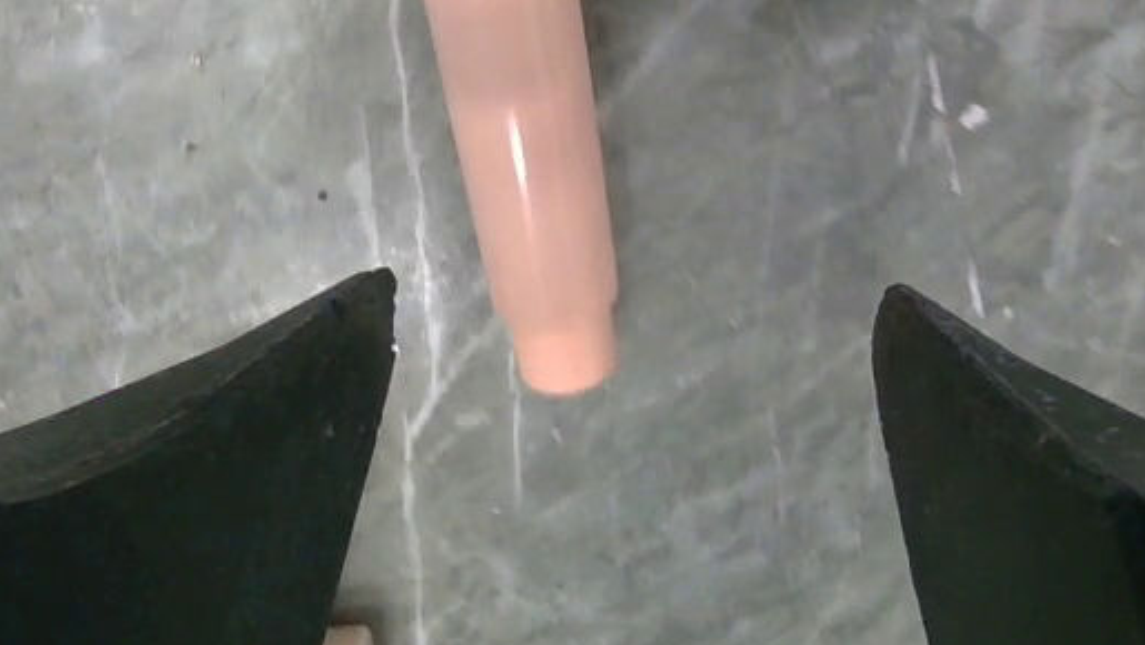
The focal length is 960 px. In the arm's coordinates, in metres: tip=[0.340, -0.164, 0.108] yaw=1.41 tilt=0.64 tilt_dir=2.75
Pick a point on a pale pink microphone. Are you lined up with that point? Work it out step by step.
Pale pink microphone: pixel (499, 21)
Where the gripper would land if lowered vertically: (592, 175)
Offset right in the image ≈ -0.019 m
Offset up in the image ≈ 0.035 m
Image right, in the arm's axes = (cos(yaw), sin(yaw)) = (cos(1.41), sin(1.41)) = (0.160, 0.987)
Image up, in the arm's axes = (-sin(yaw), cos(yaw)) = (-0.987, 0.160)
Move = offset right · image right + offset up · image up = -0.019 · (0.160, 0.987) + 0.035 · (-0.987, 0.160) = (-0.038, -0.013) m
Goal = tip + move = (0.340, -0.164) + (-0.038, -0.013) = (0.302, -0.177) m
Length of the move = √((-0.038)² + (-0.013)²) = 0.040 m
Lined up (within 0.02 m)? 0.040 ≥ 0.02, so no
